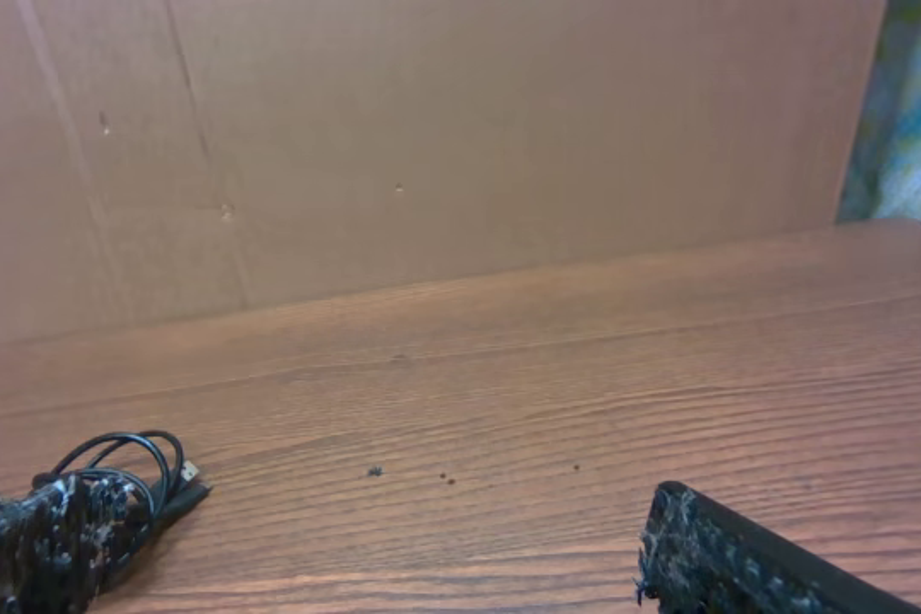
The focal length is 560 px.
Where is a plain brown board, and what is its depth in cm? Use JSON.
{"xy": [463, 137], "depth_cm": 57.7}
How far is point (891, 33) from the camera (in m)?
0.536
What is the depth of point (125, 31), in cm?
53.5
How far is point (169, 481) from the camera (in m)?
0.364
